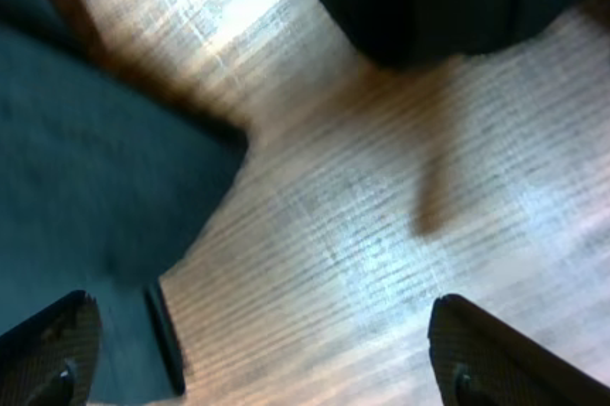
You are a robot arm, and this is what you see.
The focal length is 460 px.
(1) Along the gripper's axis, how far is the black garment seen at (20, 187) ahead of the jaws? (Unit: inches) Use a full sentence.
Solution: The forward distance from the fingertips along the gripper's pointing direction to the black garment seen at (20, 187) is 1.5 inches.
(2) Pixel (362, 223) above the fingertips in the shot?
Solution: Yes.
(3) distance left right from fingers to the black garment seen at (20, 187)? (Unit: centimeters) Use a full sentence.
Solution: The sideways correction needed to align the end effector with the black garment seen at (20, 187) is 6.7 centimeters left.
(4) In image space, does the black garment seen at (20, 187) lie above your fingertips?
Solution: Yes.
